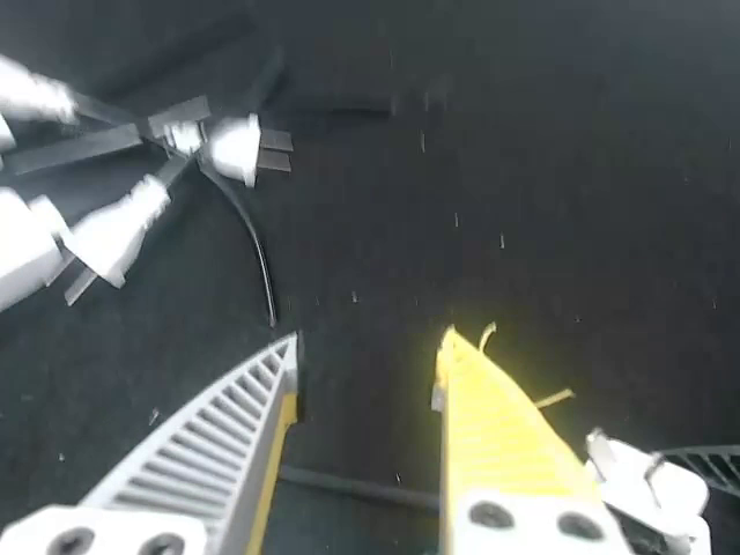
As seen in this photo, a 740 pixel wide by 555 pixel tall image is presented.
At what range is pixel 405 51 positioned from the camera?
11.68 inches

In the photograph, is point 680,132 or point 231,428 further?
point 680,132

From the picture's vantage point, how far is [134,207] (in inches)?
7.94

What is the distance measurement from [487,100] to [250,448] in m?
0.252

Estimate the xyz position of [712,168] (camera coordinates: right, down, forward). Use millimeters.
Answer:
(197, -56, 292)

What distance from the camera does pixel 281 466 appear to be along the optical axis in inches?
7.12

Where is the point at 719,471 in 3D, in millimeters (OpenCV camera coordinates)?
(87, 48, 126)

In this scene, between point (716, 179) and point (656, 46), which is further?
point (656, 46)

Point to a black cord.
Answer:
(347, 485)

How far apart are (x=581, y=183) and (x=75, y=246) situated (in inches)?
9.18

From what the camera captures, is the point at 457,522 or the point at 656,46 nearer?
the point at 457,522

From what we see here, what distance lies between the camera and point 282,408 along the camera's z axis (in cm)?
10.8

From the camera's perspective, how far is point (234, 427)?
0.304 ft

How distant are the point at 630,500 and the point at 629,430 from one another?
0.093 meters

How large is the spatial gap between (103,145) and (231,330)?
0.099 metres

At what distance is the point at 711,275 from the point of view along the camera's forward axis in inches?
10.05

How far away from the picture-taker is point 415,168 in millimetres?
257

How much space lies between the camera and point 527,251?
244mm
